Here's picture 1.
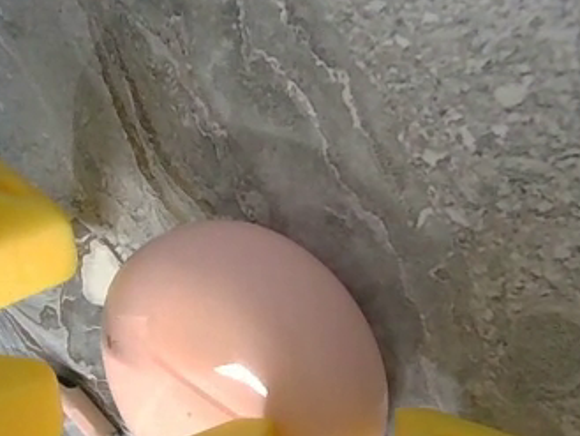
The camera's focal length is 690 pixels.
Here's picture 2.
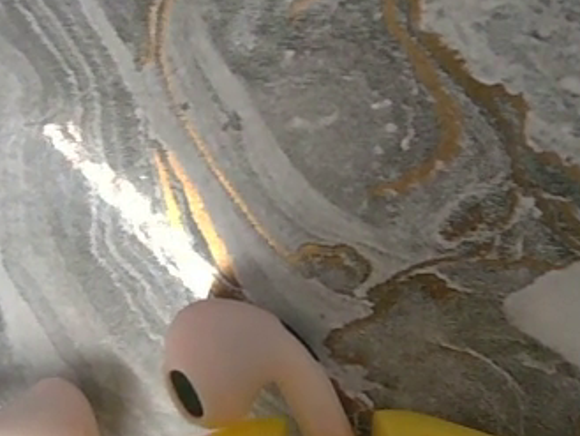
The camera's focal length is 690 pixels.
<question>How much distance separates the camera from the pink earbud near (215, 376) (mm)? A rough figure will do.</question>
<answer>87 mm</answer>
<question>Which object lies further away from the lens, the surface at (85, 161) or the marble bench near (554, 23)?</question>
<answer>the surface at (85, 161)</answer>
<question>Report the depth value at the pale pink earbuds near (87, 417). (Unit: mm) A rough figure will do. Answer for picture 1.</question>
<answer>170 mm</answer>
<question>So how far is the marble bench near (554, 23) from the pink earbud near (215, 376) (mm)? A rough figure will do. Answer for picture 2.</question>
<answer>58 mm</answer>
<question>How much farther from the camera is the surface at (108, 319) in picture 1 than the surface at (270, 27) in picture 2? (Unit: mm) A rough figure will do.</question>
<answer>29 mm</answer>
